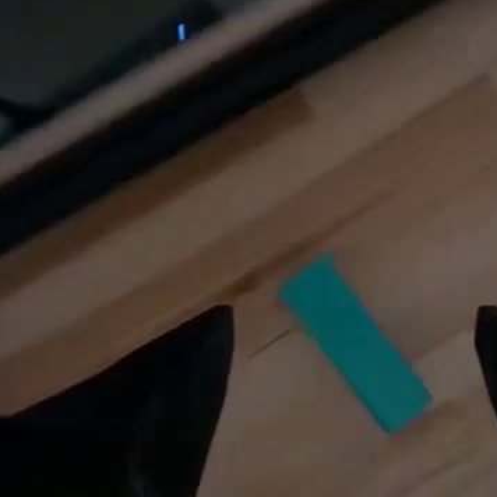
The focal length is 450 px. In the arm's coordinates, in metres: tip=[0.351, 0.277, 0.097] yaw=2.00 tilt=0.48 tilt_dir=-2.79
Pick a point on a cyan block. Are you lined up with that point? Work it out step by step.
Cyan block: pixel (356, 342)
Where the gripper would land: (332, 321)
Gap right in the image ~ 0.010 m
Gap up in the image ~ -0.009 m
Image right, in the arm's axes = (cos(yaw), sin(yaw)) = (cos(2.00), sin(2.00)) = (-0.416, 0.909)
Image up, in the arm's axes = (-sin(yaw), cos(yaw)) = (-0.909, -0.416)
Move = gap right * image right + gap up * image up = 0.010 * (-0.416, 0.909) + (-0.009) * (-0.909, -0.416) = (0.004, 0.013) m
New position = tip + move = (0.351, 0.277) + (0.004, 0.013) = (0.355, 0.290) m
Length of the move = sqrt(0.004**2 + 0.013**2) = 0.014 m
Lined up (within 0.02 m)? 0.014 < 0.02, so yes
